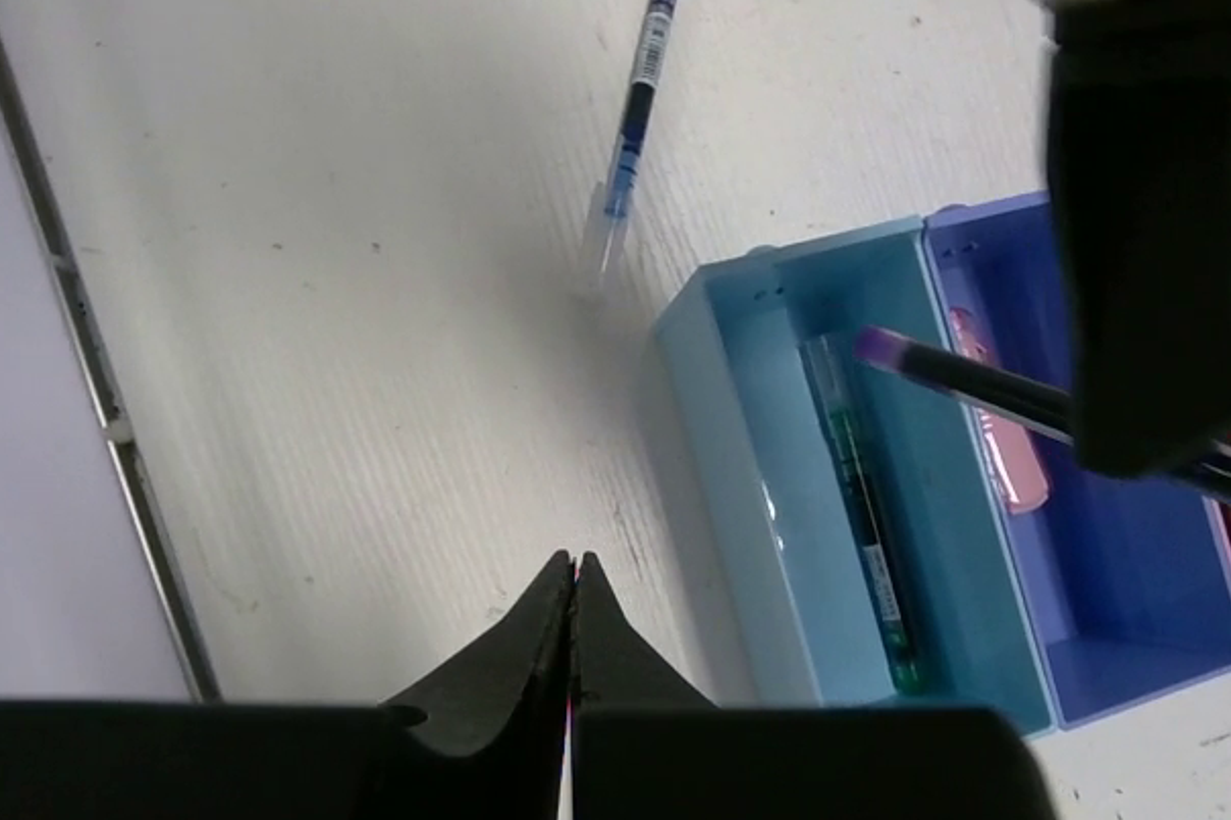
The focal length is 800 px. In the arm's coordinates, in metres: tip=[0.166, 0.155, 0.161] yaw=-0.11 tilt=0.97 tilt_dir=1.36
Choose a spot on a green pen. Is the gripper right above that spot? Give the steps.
Green pen: at (822, 364)
Where the gripper would land: (530, 558)
Error right in the image ≈ 0.109 m
Error up in the image ≈ 0.075 m
Image right, in the arm's axes = (cos(yaw), sin(yaw)) = (cos(-0.11), sin(-0.11)) = (0.994, -0.110)
Image up, in the arm's axes = (-sin(yaw), cos(yaw)) = (0.110, 0.994)
Move = error right × image right + error up × image up = 0.109 × (0.994, -0.110) + 0.075 × (0.110, 0.994) = (0.117, 0.063) m
New position = tip + move = (0.166, 0.155) + (0.117, 0.063) = (0.283, 0.218) m
Distance to move = √(0.117² + 0.063²) = 0.133 m
Lined up (within 0.02 m)? 0.133 ≥ 0.02, so no
